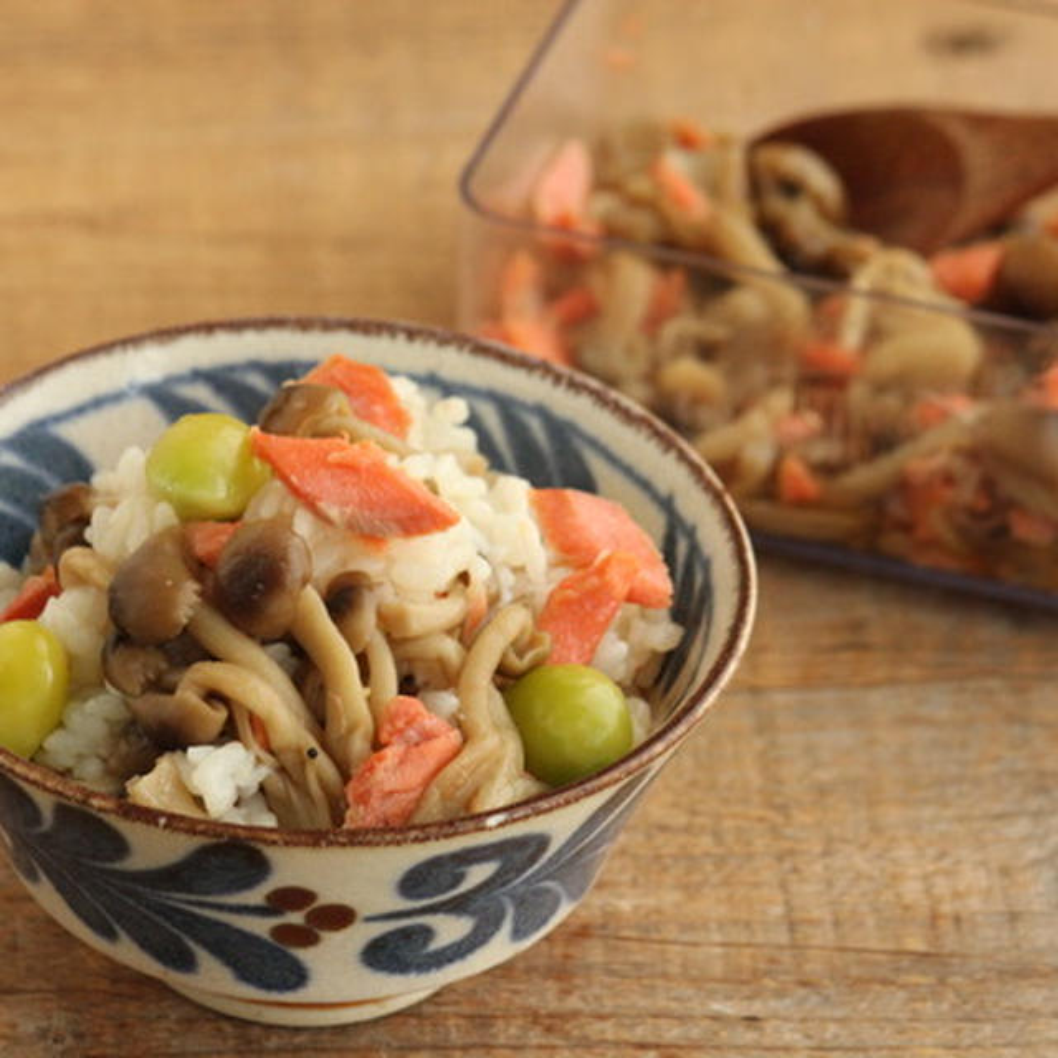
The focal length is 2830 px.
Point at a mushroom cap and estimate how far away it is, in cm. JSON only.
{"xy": [262, 577], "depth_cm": 40.8}
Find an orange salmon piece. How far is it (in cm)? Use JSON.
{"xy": [352, 485], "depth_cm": 42.6}
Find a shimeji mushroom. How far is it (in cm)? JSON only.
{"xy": [485, 728], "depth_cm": 41.6}
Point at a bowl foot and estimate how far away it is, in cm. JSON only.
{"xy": [303, 1009], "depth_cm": 43.2}
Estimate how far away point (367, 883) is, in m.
0.395
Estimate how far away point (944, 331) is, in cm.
53.7
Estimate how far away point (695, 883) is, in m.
0.479
